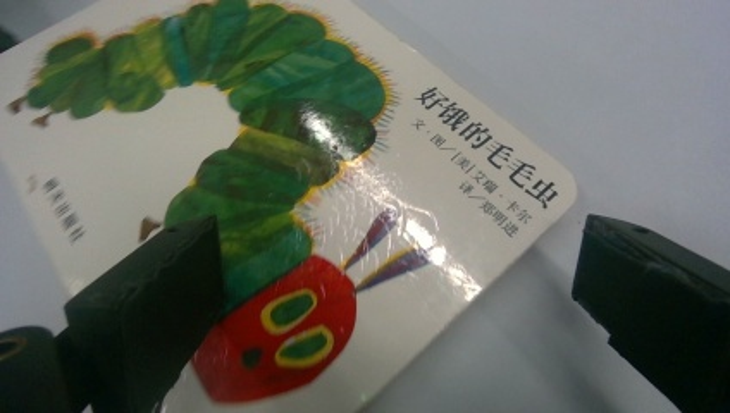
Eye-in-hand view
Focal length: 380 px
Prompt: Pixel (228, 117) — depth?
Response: 123 millimeters

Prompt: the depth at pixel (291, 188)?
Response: 101 millimeters

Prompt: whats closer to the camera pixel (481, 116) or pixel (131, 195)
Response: pixel (131, 195)

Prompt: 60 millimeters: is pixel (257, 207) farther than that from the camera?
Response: yes

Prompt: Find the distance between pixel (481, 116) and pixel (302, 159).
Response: 62 millimeters

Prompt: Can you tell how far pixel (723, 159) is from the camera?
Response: 116 millimeters

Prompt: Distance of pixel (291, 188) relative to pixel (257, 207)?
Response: 10 millimeters

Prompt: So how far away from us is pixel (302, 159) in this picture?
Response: 105 millimeters

